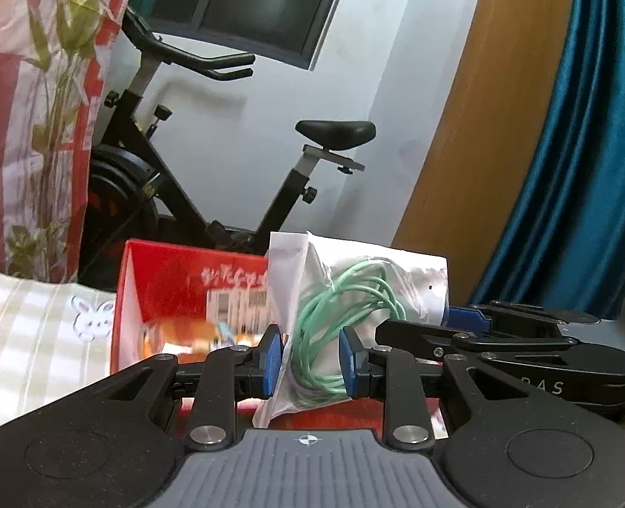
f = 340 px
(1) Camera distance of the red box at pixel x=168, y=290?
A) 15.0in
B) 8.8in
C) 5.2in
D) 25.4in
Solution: A
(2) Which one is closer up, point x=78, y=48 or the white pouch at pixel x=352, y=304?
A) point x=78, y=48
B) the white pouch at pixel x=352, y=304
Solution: B
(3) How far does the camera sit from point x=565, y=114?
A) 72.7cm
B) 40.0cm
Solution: A
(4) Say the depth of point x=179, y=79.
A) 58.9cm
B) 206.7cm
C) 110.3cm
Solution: C
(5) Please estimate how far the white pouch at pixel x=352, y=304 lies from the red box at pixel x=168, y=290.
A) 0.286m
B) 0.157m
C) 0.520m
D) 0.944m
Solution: A
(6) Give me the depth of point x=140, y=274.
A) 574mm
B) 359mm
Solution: B
